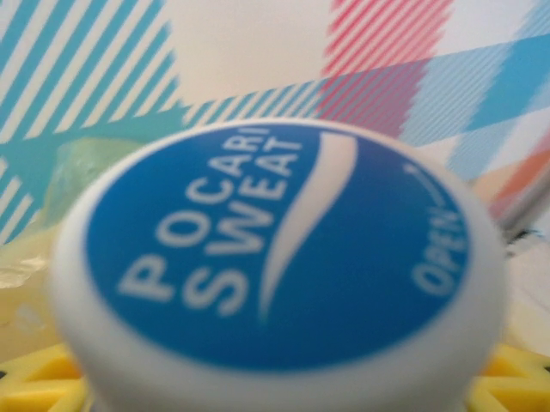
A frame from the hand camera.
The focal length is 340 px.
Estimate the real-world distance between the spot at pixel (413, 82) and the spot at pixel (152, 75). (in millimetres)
I'd say 177 mm.
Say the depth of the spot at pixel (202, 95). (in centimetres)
That's 17.8 cm.
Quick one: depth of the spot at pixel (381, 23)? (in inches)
The camera is 7.4 in from the spot at pixel (381, 23).
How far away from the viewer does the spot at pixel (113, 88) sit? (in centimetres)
Roughly 15.7 cm from the viewpoint.
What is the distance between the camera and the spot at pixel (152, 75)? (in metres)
The depth is 0.160 m.
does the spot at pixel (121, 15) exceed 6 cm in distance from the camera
Yes
